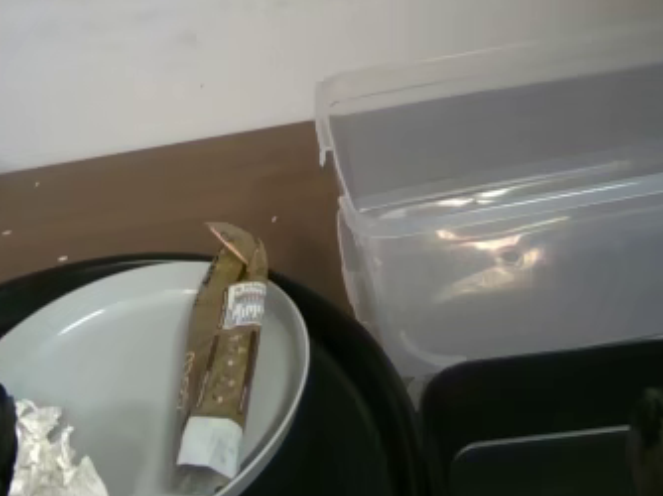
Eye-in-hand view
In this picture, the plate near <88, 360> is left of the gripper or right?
I'd say left.
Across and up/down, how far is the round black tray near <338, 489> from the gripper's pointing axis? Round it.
It's 1 cm to the right and 16 cm down in the gripper's frame.
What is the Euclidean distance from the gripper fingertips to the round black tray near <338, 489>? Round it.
Around 20 cm, I'd say.
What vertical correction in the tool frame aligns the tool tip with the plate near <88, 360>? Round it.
The up/down move of the end effector in its own frame that lines it up with the plate near <88, 360> is 17 cm down.
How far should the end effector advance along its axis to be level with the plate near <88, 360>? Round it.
22 cm from the fingertips.
